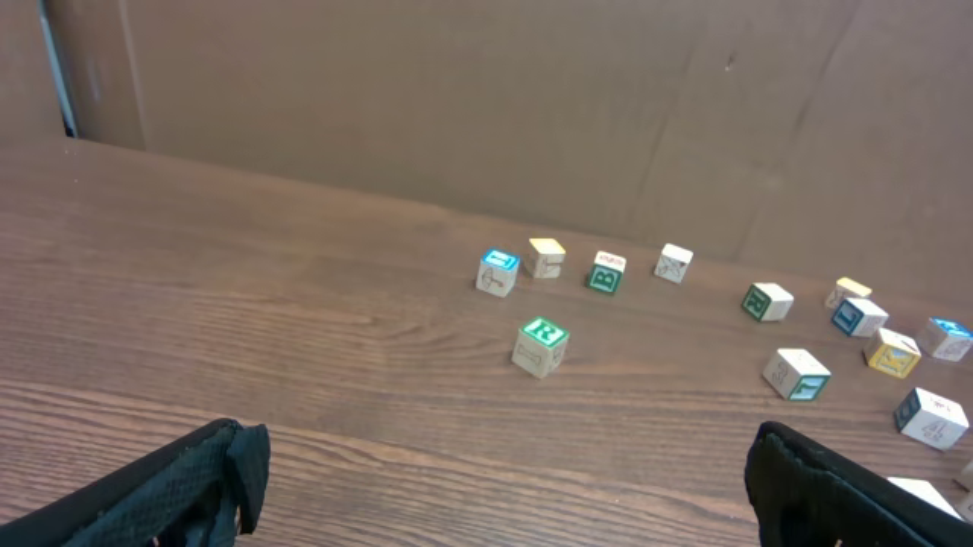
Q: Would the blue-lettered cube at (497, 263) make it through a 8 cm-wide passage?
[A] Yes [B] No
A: A
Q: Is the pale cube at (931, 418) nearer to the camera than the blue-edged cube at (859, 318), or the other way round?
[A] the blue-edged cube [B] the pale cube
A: B
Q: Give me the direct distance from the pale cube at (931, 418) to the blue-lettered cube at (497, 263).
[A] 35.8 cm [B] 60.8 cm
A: A
